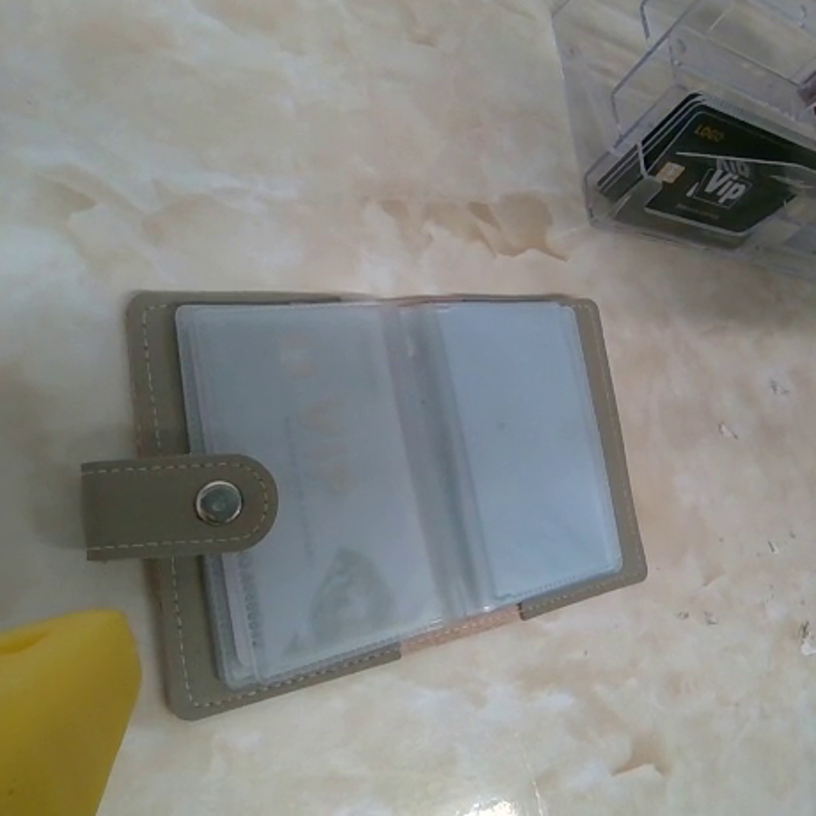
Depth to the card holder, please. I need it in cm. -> The photo places the card holder at a depth of 20.5 cm.
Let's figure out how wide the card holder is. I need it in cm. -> The card holder is approximately 10.5 cm in width.
